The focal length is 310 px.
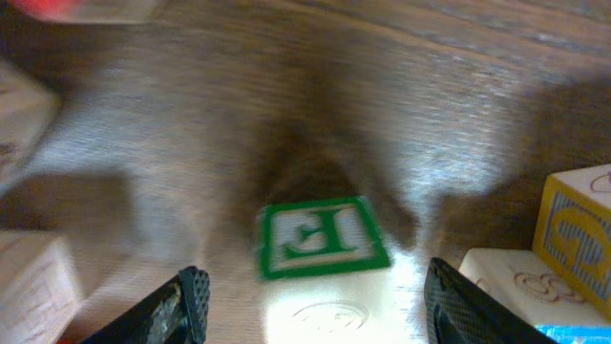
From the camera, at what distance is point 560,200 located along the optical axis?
0.296 feet

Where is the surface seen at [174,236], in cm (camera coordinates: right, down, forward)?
(-4.1, 2.0, 9.6)

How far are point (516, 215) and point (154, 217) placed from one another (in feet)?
0.376

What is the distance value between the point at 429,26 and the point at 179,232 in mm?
90

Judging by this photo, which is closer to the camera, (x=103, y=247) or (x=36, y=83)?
(x=36, y=83)

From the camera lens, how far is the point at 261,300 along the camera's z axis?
0.359 ft

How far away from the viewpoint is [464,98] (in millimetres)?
83

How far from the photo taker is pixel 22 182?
8.5 cm

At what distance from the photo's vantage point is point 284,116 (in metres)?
0.082

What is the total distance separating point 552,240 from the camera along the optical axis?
95mm

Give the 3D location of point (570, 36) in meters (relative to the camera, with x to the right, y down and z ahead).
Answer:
(0.067, -0.034, 0.077)

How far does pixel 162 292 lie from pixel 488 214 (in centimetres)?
9.8

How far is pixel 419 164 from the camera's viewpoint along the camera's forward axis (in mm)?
90

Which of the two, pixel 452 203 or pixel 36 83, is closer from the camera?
pixel 36 83

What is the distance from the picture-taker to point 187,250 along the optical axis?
99 millimetres

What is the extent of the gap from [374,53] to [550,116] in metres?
0.055

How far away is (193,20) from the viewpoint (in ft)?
0.232

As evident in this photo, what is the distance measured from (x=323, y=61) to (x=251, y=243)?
5.9 cm

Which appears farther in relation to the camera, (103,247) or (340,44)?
(103,247)

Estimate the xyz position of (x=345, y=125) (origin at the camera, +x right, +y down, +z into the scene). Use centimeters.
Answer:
(1.1, -1.3, 8.4)

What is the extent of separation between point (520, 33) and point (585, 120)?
3.5 centimetres
